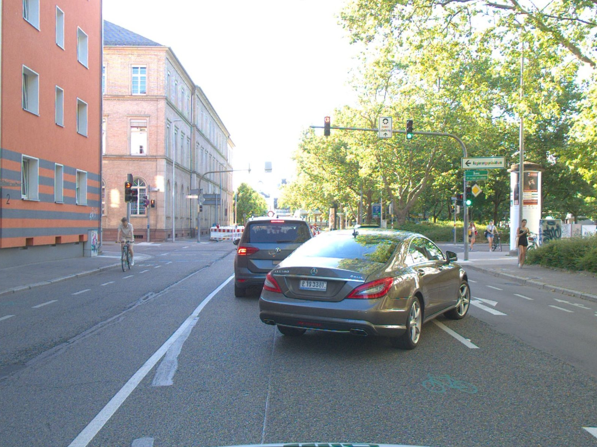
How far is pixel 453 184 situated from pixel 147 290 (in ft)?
164

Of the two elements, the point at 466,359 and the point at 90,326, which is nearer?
the point at 466,359

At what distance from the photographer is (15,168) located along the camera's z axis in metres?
18.7

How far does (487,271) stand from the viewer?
21.0m

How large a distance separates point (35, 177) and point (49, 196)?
0.97 meters

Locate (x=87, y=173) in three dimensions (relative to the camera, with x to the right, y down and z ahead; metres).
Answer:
(-8.89, -2.01, 25.42)

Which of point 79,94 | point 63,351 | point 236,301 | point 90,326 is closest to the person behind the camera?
point 63,351

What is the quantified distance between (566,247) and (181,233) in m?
36.6

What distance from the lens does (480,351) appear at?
288 inches

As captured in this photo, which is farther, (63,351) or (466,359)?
(63,351)

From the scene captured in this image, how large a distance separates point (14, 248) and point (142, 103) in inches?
1066

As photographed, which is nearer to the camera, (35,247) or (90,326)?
(90,326)

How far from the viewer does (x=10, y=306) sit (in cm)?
1147

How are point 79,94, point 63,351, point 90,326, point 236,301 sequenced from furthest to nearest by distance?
1. point 79,94
2. point 236,301
3. point 90,326
4. point 63,351

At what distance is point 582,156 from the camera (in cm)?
1846

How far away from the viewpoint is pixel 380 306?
21.8 ft

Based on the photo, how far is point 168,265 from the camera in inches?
877

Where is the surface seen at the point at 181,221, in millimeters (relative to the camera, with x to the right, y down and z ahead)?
(-9977, -128, 51329)

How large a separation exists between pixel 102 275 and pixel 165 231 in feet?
85.0

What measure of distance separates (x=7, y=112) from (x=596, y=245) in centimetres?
1816

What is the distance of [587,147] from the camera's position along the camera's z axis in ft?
59.4

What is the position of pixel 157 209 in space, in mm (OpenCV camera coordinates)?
(-10306, -1004, 44117)

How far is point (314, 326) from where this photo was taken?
683 cm
